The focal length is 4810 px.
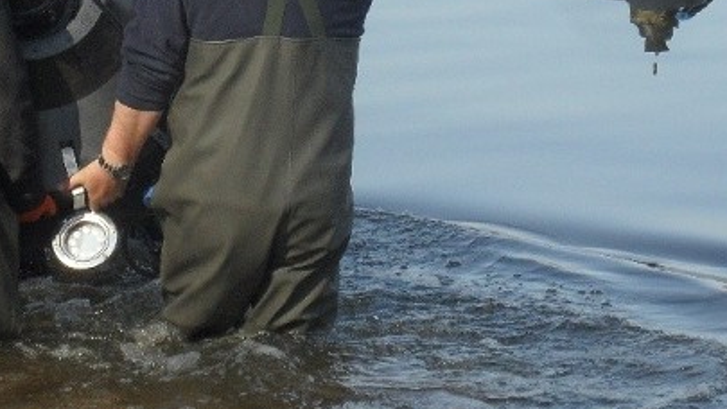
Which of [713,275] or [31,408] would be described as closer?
[31,408]

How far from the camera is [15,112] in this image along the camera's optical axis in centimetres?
1455

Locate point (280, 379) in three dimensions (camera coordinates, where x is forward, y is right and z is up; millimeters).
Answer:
(14752, -253, -536)

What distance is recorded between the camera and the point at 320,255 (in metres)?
14.9

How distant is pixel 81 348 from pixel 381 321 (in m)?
1.12

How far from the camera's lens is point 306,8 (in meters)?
14.4

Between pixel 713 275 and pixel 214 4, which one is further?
pixel 713 275

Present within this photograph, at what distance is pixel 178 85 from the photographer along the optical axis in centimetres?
1482

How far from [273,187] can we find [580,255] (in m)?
3.35

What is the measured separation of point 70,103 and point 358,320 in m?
1.23

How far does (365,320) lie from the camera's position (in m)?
16.3

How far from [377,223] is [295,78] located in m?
4.38

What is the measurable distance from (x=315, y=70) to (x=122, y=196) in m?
1.66

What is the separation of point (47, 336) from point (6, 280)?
0.85m

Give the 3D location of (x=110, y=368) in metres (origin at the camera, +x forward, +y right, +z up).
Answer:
(15.27, -0.80, -0.52)

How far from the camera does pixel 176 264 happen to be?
49.2 ft

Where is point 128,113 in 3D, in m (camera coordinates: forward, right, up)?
(14.81, -0.72, 0.28)

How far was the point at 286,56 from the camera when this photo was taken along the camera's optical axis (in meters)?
14.5

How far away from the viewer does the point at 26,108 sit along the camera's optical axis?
14.7 metres

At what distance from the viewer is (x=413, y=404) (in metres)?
14.4
